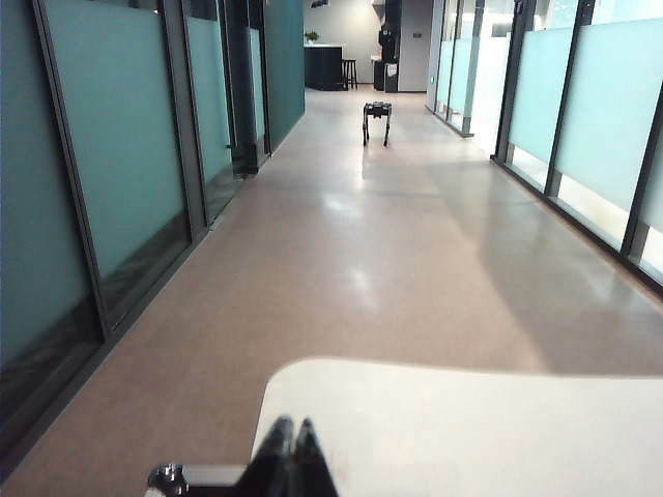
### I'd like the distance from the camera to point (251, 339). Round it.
Roughly 70 inches.

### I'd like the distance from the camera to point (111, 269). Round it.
Roughly 67 inches.

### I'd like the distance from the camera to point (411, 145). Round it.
Roughly 207 inches.

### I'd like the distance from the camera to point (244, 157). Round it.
Roughly 153 inches.

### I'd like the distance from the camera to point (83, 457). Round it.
Roughly 49 inches.

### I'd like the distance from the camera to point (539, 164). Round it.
Roughly 140 inches.

